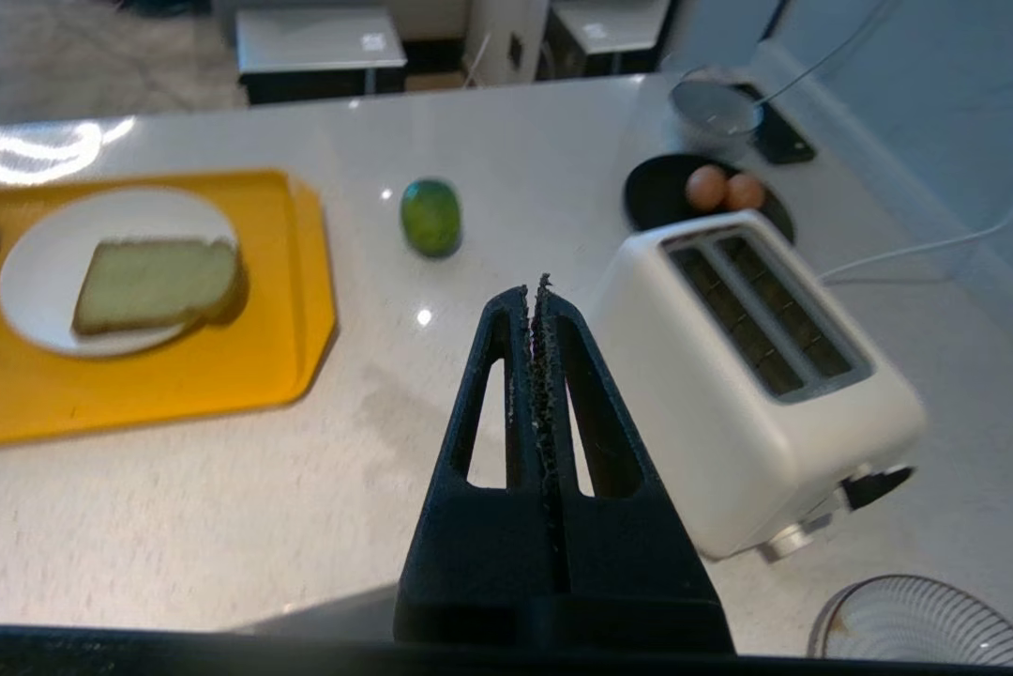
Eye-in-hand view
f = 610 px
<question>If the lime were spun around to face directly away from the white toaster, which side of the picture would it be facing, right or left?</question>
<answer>Left</answer>
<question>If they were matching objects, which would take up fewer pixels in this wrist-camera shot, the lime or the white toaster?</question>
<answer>The lime</answer>
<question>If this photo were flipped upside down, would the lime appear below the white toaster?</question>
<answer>Yes</answer>
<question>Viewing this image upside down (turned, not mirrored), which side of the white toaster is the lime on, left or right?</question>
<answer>Right</answer>
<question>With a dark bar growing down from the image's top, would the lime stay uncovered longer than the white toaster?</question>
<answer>No</answer>
